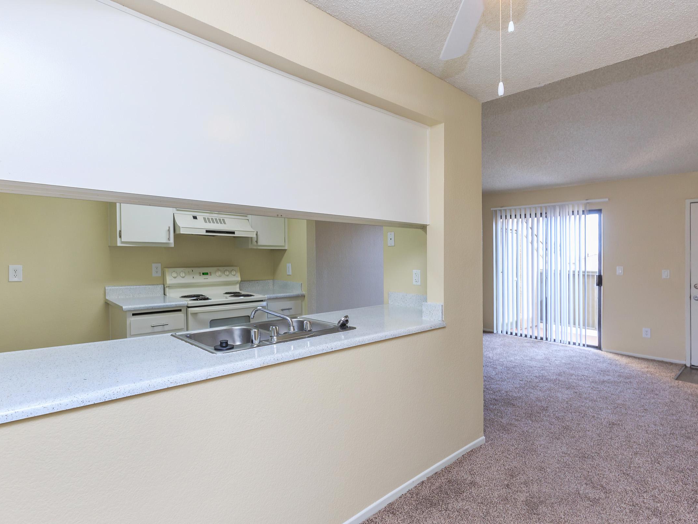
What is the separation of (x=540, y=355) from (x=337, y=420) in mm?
4012

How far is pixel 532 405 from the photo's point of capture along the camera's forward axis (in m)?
3.35

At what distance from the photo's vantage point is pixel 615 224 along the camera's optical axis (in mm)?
4983

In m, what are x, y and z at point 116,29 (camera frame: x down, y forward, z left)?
(-0.74, 1.29, 0.74)

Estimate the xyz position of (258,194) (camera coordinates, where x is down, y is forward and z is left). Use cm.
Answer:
(-28, 165, 37)

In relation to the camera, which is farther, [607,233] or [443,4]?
[607,233]

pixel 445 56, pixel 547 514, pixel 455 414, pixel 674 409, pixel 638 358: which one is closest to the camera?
pixel 445 56

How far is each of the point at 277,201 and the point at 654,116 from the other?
3.08 metres

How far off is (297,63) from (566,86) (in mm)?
2027

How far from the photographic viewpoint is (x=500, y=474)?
230 cm

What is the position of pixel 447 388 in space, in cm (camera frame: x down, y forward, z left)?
(78, 241, -60)

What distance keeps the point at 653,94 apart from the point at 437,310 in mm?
2159

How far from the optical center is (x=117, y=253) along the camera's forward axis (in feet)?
11.8

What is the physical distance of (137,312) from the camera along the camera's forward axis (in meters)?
3.15

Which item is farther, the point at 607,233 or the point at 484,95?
the point at 607,233

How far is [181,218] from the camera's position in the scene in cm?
356

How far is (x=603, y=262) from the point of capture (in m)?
5.09

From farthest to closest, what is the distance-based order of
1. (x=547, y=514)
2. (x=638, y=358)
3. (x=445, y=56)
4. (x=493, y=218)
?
(x=493, y=218) → (x=638, y=358) → (x=547, y=514) → (x=445, y=56)

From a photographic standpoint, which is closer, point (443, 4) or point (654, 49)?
point (443, 4)

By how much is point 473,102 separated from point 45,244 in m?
3.43

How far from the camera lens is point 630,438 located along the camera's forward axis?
2.76m

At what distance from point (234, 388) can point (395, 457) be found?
1.06 metres

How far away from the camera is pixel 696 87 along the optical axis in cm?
256
